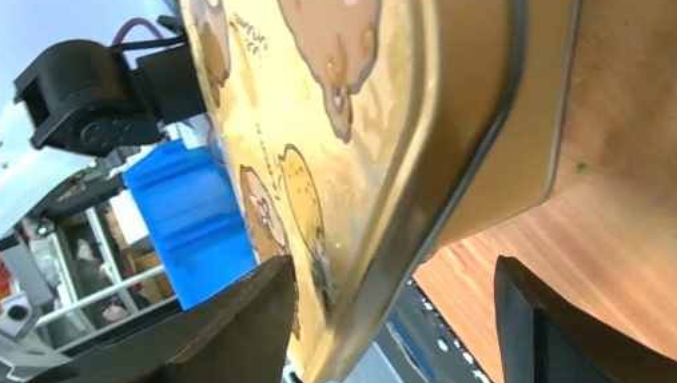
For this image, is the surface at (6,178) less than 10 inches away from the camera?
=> No.
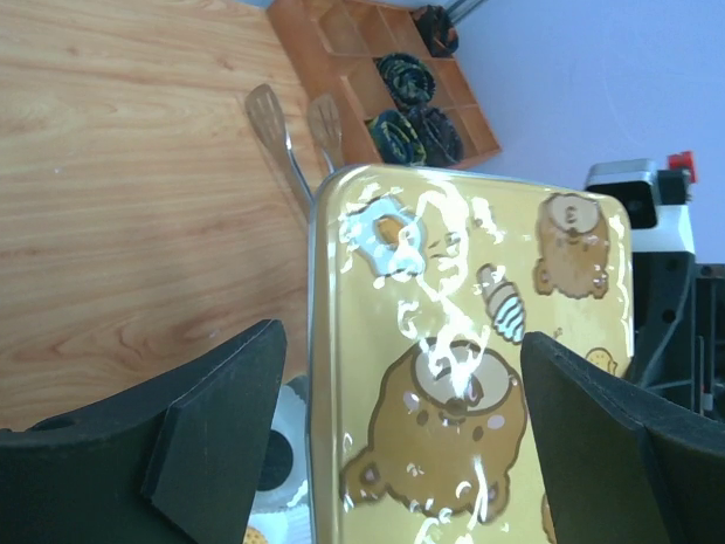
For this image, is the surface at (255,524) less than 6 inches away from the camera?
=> No.
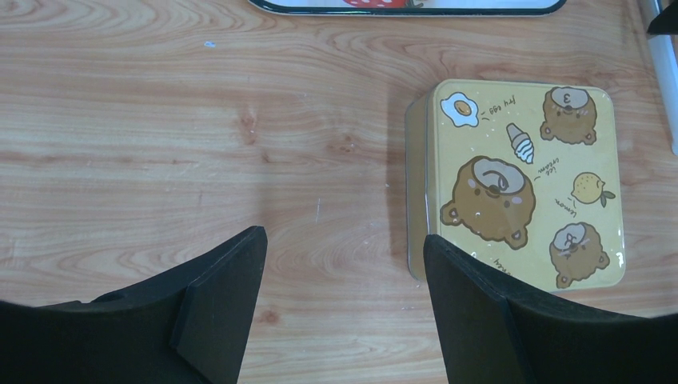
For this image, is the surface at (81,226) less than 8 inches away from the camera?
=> No.
